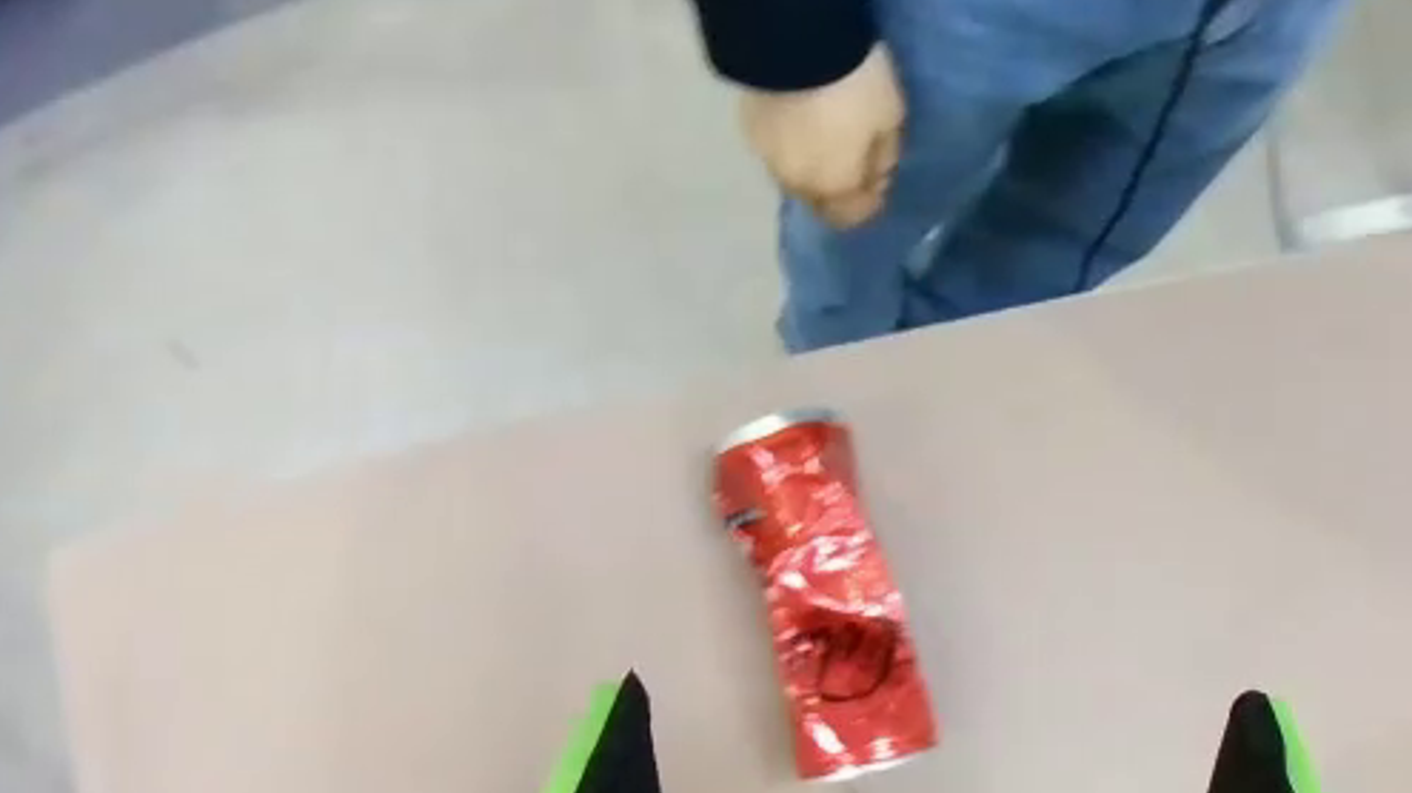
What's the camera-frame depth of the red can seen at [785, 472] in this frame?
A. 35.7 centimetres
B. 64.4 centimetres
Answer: A
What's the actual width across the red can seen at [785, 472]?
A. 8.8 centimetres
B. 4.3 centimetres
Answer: B
